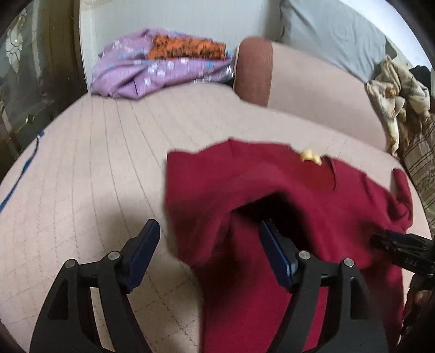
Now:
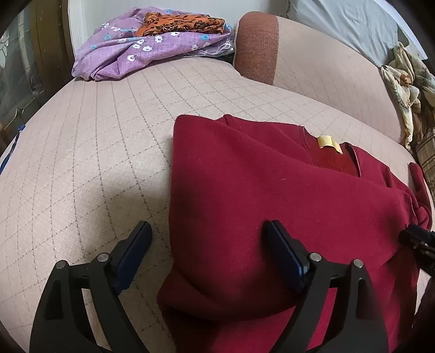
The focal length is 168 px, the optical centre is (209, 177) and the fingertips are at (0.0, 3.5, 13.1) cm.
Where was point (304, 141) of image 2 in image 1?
[288, 157]
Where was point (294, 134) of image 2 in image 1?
[281, 151]
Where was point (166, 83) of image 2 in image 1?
[180, 107]
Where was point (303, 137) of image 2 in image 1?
[287, 154]
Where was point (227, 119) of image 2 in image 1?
[230, 140]
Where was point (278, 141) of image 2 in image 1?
[267, 158]
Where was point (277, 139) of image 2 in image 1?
[266, 157]
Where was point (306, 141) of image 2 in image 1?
[290, 157]
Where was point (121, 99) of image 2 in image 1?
[143, 119]
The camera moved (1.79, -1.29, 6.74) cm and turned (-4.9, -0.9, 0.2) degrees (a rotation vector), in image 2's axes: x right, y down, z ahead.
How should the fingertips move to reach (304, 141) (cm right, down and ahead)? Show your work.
In image 1: (288, 157)
Lens distortion: too large to triangulate
Depth by eye: about 18.0 cm
Right of the camera: about 11.7 cm
Down from the camera: about -4.4 cm
From the fingertips = (right, down, depth) - fingertips = (11.7, -4.4, 18.0) - (0.0, 3.5, 13.1) = (11.7, -7.9, 4.9) cm
Would the fingertips close on that exact spot? no
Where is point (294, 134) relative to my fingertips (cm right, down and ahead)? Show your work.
In image 1: (281, 151)
Lens distortion: too large to triangulate
Depth by eye: about 18.3 cm
Right of the camera: about 10.4 cm
Down from the camera: about -5.4 cm
From the fingertips = (right, down, depth) - fingertips = (10.4, -5.4, 18.3) - (0.0, 3.5, 13.1) = (10.4, -8.9, 5.2) cm
Would the fingertips close on that exact spot? no
